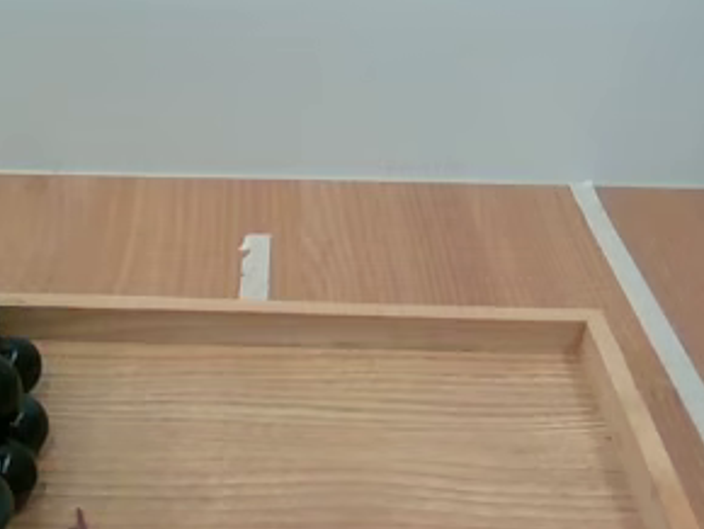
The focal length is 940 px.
(1) Which one is more in the foreground, the spot at pixel (481, 289) or the spot at pixel (86, 498)?
a. the spot at pixel (481, 289)
b. the spot at pixel (86, 498)
Solution: b
(2) What distance separates the spot at pixel (304, 522) from the camera?
a. 12.6 cm
b. 27.1 cm
Solution: b
(3) How far away from the viewer does the spot at pixel (518, 319) sit?
a. 57.3 cm
b. 159.7 cm
c. 95.6 cm
d. 34.3 cm
Solution: d
(4) How far back from the lens is the spot at pixel (389, 362)?
a. 53.9 cm
b. 135.3 cm
c. 34.0 cm
d. 85.4 cm
Solution: c
(5) Estimate the distance from the camera to the spot at pixel (224, 64).
a. 45.5 cm
b. 27.4 cm
Solution: a
(6) does the spot at pixel (57, 83) sit further than 71 cm away from the lens
a. Yes
b. No
Solution: b
(7) I need the actual distance from the spot at pixel (304, 522) to the spot at pixel (518, 319), not the on-screen one.
a. 11.7 cm
b. 8.2 cm
c. 5.7 cm
Solution: a
